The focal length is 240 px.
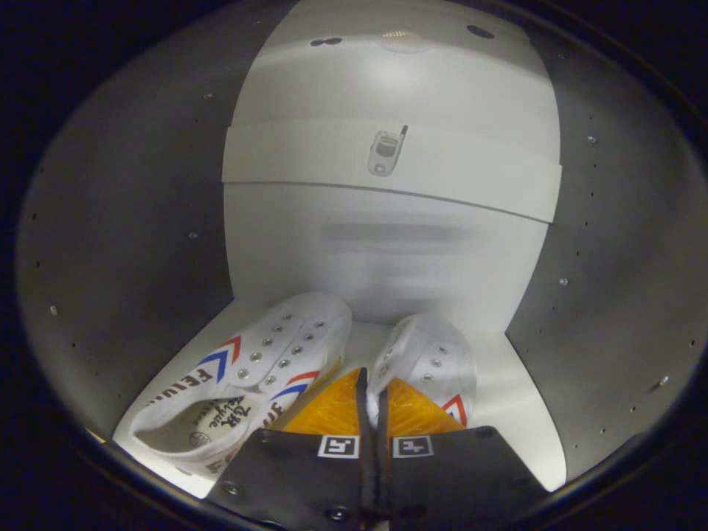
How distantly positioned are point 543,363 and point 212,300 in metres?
0.34

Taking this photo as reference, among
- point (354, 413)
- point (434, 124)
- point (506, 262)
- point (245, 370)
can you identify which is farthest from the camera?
point (506, 262)

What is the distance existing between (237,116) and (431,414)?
31.9 cm

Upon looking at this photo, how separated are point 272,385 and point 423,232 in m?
0.19

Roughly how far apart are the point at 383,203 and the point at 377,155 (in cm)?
4.9

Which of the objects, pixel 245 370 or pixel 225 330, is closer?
pixel 245 370

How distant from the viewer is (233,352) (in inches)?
6.07

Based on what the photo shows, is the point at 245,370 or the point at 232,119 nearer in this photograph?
the point at 245,370

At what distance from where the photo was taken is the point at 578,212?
136 millimetres

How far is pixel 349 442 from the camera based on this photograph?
60 millimetres

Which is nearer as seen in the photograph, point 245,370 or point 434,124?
point 245,370

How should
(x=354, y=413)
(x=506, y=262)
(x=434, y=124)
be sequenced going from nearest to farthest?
(x=354, y=413) < (x=434, y=124) < (x=506, y=262)

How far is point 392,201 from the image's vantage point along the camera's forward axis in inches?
8.04

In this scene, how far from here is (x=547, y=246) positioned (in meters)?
0.18

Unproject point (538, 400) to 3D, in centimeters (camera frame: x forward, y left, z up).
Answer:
(13.1, -15.9, -13.6)

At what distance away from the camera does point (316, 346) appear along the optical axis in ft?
0.55

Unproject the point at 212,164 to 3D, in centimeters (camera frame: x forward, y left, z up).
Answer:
(19.1, 14.4, 11.6)

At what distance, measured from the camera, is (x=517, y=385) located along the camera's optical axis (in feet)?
0.51

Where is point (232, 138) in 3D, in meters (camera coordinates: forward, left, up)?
(0.195, 0.130, 0.152)

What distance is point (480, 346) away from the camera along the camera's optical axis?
8.59 inches

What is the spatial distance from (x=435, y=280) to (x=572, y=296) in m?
0.14

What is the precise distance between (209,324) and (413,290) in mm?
222

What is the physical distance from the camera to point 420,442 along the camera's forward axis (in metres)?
0.06
